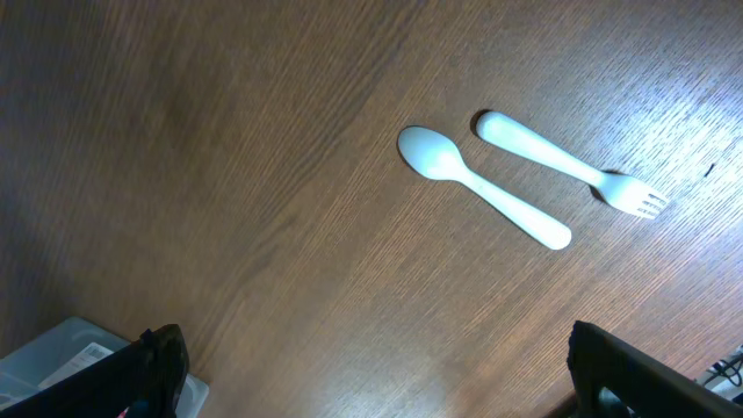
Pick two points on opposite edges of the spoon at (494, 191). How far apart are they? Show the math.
Real size ≈ 15.8 cm
Edge pixels: (400, 135), (570, 238)
Size in pixels = √((570 − 400)² + (238 − 135)²) = 199 px
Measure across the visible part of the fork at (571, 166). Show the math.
Real size ≈ 15.8 cm
Edge pixels: (477, 121), (661, 210)
Size in pixels = √((661 − 477)² + (210 − 121)²) = 204 px
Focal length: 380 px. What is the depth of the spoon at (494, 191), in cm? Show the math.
Distance = focal length × real size ÷ size in pixels = 380 × 15.8 ÷ 199 = 30.2 cm
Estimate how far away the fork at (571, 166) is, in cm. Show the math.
Distance = focal length × real size ÷ size in pixels = 380 × 15.8 ÷ 204 = 29.4 cm
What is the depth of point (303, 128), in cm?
29.7
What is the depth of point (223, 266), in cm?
34.8
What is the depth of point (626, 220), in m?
0.295
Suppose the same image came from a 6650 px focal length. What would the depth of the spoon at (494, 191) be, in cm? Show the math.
Distance = focal length × real size ÷ size in pixels = 6650 × 15.8 ÷ 199 = 528.0 cm
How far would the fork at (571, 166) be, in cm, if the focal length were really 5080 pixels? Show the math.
Distance = focal length × real size ÷ size in pixels = 5080 × 15.8 ÷ 204 = 393.5 cm
